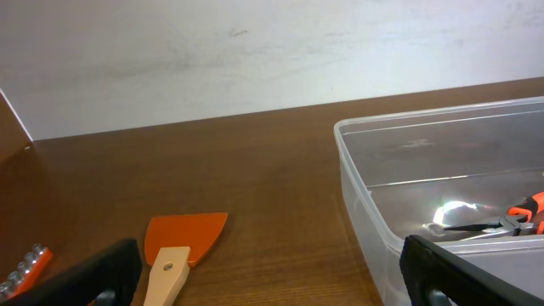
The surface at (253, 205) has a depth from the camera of fourteen inches.
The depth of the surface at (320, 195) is fourteen inches.
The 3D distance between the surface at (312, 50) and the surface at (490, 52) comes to fifteen inches.
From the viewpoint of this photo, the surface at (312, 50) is twenty-two inches away.
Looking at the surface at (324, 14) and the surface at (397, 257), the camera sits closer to the surface at (397, 257).
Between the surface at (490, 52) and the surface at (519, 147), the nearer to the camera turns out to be the surface at (519, 147).
